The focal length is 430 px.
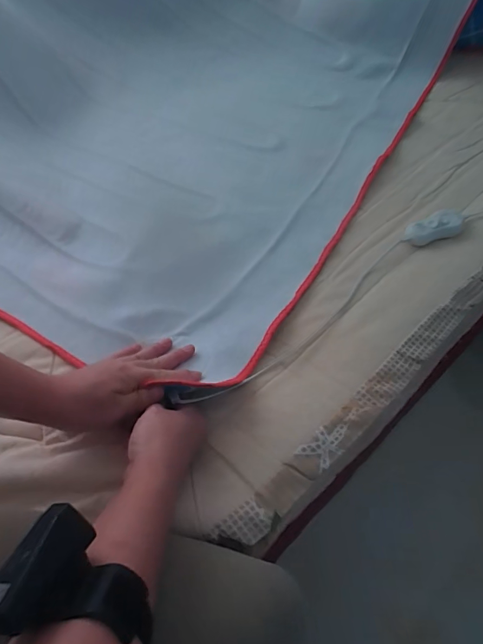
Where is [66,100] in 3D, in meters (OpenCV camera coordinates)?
(-0.330, -0.418, 0.804)

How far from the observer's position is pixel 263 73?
35.12 inches

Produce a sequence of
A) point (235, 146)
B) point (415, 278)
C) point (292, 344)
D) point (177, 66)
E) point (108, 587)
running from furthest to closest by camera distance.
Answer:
point (177, 66), point (235, 146), point (415, 278), point (292, 344), point (108, 587)

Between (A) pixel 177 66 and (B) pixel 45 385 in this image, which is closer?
(B) pixel 45 385

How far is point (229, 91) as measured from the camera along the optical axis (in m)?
0.867

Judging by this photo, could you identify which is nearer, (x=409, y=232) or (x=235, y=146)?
(x=409, y=232)

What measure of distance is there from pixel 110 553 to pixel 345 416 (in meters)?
0.267

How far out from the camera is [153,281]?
587 mm

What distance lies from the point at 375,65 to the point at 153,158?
54.2 centimetres

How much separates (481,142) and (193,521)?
0.808 m

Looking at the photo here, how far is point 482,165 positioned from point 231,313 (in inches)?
21.06

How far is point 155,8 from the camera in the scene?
3.030ft

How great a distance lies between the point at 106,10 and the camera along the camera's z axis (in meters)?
0.915

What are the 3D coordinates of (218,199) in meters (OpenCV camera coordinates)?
(-0.037, -0.196, 0.680)

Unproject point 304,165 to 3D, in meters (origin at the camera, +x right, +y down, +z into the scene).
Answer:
(0.105, -0.260, 0.710)

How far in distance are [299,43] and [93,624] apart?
1.064 metres

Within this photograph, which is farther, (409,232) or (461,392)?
(461,392)

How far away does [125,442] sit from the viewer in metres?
0.461

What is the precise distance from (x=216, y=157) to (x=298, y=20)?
0.472m

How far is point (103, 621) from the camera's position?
0.245 m

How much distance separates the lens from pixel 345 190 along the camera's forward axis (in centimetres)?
68.8

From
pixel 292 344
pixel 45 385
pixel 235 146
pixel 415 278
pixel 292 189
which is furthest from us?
pixel 235 146

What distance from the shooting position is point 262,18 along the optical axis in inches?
37.78
